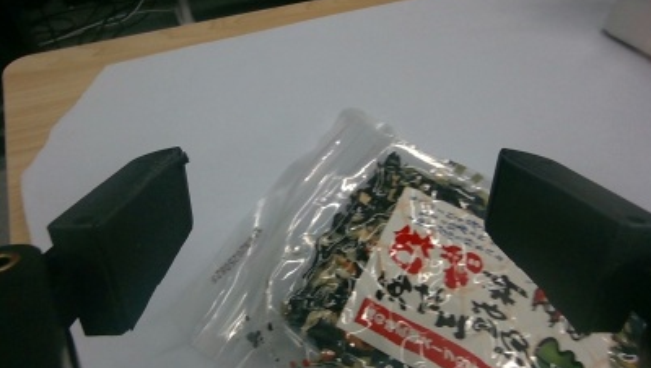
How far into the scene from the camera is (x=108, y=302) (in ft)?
0.209

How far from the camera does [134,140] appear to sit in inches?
9.68

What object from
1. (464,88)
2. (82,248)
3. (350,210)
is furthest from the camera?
(464,88)

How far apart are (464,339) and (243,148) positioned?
17.8cm

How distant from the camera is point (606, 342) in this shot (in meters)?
0.173

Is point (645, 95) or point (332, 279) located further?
point (645, 95)

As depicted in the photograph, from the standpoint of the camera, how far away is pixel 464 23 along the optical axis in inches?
15.69

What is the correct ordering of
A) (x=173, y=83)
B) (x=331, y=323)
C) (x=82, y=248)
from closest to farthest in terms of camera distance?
(x=82, y=248)
(x=331, y=323)
(x=173, y=83)

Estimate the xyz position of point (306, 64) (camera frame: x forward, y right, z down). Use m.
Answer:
(0.322, -0.017, -0.109)

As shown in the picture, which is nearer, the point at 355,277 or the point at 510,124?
the point at 355,277

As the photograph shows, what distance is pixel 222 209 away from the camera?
0.217 meters

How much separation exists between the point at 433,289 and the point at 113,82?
0.288 m

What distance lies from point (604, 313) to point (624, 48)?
453 millimetres

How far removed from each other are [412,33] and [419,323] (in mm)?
309

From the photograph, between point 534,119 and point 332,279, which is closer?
point 332,279

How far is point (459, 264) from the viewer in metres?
0.192

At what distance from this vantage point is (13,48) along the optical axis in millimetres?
1136

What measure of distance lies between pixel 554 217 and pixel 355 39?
31.9 cm

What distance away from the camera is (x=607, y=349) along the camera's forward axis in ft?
0.562

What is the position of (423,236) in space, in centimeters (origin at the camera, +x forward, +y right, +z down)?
(20.2, 5.6, 3.0)

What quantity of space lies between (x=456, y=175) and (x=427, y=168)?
2.0cm

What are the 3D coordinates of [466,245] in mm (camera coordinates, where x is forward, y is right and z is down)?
(200, 79, 34)

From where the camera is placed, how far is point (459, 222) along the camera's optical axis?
0.694 feet
